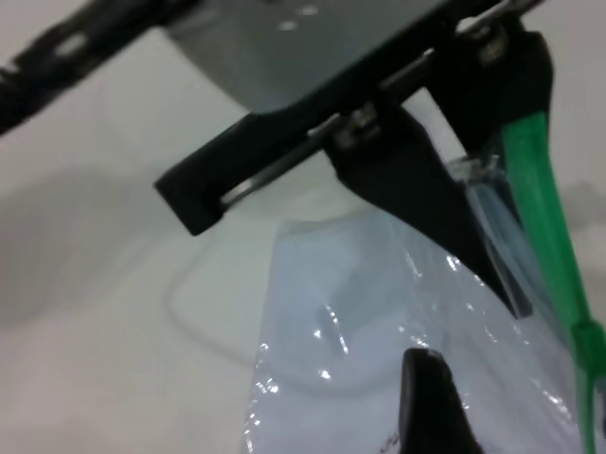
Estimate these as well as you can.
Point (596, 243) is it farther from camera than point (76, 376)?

No

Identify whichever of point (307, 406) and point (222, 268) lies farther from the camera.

point (222, 268)

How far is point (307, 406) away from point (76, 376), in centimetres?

14.2

